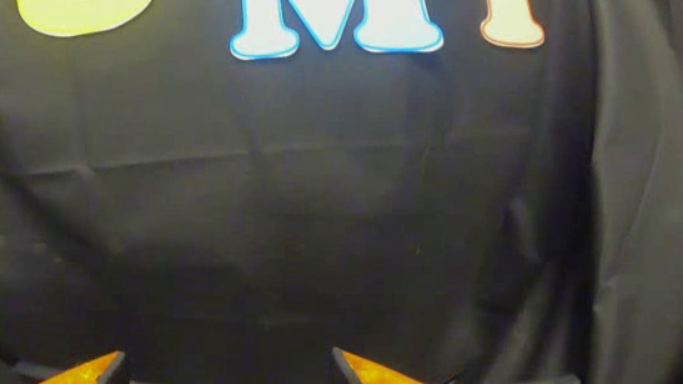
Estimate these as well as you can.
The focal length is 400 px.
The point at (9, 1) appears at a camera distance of 17.9 inches.
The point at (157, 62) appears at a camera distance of 23.4 inches.
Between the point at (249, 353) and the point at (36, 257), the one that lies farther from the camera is the point at (249, 353).
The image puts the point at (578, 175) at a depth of 32.9 inches.
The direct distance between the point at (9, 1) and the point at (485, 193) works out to 40.8 inches.
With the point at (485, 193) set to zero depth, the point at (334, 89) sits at -6.0 inches.
